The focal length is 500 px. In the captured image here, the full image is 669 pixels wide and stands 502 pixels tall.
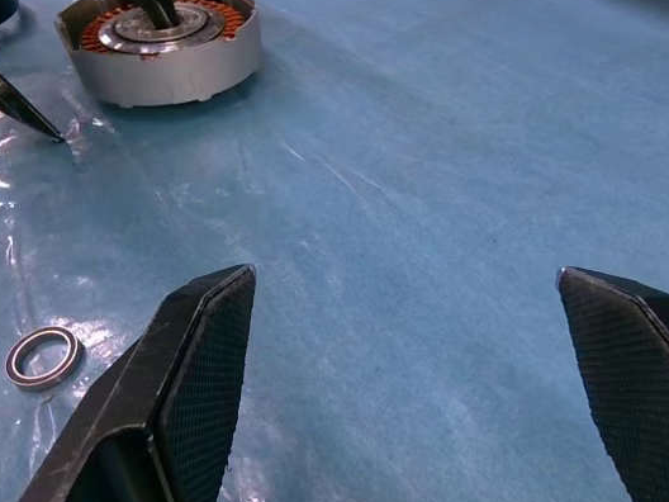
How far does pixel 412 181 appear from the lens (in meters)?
0.210

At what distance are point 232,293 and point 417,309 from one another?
3.60 inches

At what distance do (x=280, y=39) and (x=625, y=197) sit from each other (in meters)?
0.207

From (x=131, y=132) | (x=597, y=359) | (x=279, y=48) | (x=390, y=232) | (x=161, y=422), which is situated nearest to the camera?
(x=161, y=422)

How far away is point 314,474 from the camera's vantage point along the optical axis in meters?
0.134

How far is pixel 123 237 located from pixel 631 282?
169mm

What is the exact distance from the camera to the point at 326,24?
1.024 ft

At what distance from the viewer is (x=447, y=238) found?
7.48 inches

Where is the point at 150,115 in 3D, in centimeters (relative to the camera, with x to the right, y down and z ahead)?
(-8.9, -6.5, 24.4)

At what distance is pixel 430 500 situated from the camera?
129 millimetres

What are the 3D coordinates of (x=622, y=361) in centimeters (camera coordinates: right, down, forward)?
(4.6, 1.8, 7.9)

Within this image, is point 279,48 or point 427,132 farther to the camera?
point 279,48

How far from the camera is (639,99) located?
0.251 meters

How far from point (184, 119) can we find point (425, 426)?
179 mm

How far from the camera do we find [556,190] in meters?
0.206

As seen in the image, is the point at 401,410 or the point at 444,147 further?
the point at 444,147

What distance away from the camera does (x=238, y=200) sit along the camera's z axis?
0.664 feet

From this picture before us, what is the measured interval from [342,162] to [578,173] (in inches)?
4.04

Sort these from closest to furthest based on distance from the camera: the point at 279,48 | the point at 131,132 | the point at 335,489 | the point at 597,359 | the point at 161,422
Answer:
the point at 161,422, the point at 597,359, the point at 335,489, the point at 131,132, the point at 279,48

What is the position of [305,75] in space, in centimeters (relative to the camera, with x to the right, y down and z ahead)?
(-1.5, -9.4, 26.8)

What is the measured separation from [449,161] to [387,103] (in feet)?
0.170

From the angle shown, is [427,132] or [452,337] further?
[427,132]

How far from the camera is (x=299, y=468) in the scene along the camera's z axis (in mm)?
135
